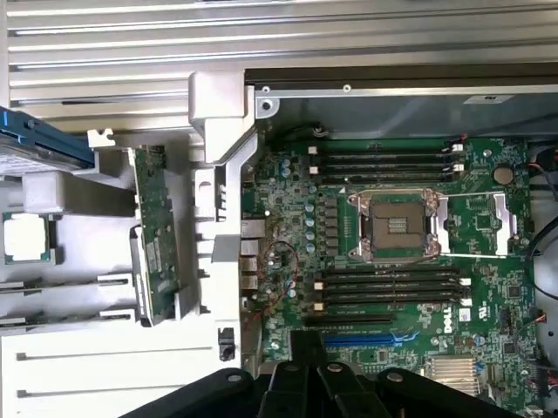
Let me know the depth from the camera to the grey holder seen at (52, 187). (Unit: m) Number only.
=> 0.232
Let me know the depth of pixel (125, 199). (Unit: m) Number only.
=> 0.348
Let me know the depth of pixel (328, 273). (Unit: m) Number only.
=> 0.356
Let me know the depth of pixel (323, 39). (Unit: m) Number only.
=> 0.381
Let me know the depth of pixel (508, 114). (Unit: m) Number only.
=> 0.285
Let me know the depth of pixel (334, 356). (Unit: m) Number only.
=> 0.354
